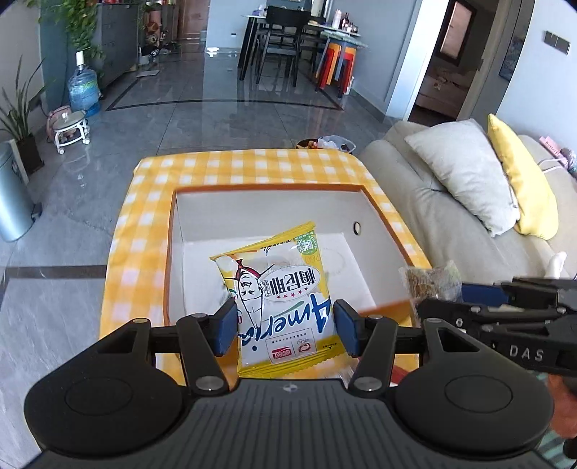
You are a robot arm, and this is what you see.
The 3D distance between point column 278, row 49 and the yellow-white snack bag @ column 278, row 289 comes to 282 cm.
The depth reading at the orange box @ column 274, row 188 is 37 cm.
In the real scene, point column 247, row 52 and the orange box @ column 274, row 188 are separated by 295 cm, point to point.
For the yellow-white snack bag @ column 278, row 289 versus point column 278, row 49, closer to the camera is the yellow-white snack bag @ column 278, row 289.
